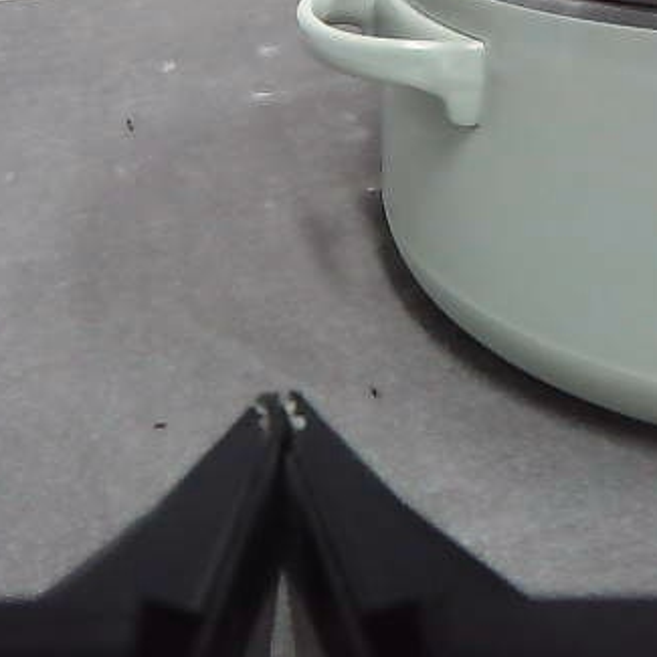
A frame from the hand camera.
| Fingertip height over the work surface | 12.0 centimeters |
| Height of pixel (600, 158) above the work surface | 10.0 centimeters |
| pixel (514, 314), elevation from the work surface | 4.0 centimeters |
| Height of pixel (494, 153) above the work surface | 9.1 centimeters |
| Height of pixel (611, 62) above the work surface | 12.5 centimeters |
